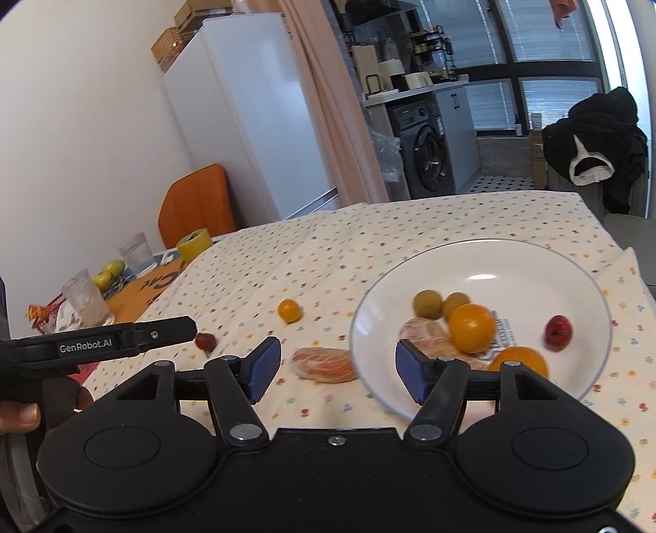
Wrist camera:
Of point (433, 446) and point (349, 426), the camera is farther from point (349, 426).
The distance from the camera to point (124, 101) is 99 cm.
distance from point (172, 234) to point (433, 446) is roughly 145 cm
